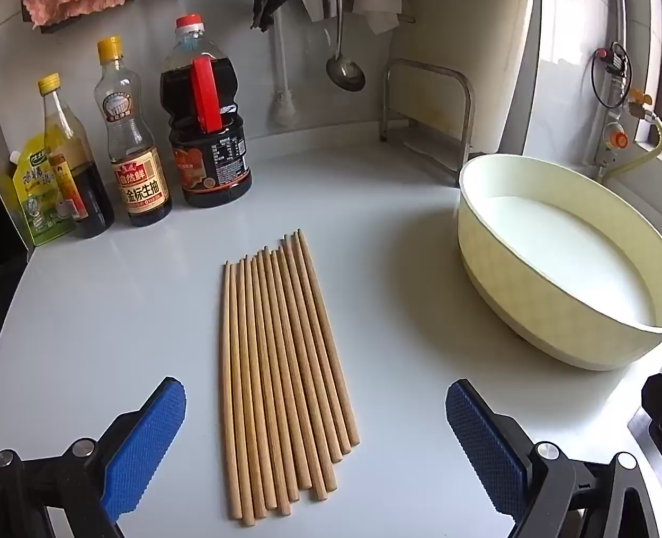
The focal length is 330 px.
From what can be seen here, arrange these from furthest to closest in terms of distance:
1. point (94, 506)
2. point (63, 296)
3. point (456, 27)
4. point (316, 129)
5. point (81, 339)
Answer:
point (316, 129) → point (456, 27) → point (63, 296) → point (81, 339) → point (94, 506)

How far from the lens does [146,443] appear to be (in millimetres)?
72

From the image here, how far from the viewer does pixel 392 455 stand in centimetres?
17.7

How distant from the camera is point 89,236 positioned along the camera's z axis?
372 millimetres

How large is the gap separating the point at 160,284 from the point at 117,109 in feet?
0.70

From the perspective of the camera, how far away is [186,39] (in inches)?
11.42

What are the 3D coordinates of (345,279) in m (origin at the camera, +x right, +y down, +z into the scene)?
(0.013, 0.009, 0.299)

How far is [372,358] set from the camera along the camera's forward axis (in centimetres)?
23.4

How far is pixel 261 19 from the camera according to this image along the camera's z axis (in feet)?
1.08

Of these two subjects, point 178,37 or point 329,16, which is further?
point 329,16

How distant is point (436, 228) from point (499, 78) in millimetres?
221

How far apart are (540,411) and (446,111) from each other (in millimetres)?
399

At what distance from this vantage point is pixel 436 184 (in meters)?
0.45

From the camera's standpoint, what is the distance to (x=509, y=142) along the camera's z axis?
0.41m

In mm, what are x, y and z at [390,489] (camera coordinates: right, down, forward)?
(38, 131, 160)

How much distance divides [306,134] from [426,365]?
444 mm

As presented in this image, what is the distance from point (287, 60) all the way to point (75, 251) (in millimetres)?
432

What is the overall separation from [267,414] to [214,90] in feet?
1.11

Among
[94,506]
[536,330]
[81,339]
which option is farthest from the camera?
[81,339]

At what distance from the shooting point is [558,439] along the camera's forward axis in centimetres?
16.9

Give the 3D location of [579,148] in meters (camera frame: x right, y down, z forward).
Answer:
(0.481, -0.242, 0.460)

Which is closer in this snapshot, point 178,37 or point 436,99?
point 178,37

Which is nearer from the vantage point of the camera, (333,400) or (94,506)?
(94,506)
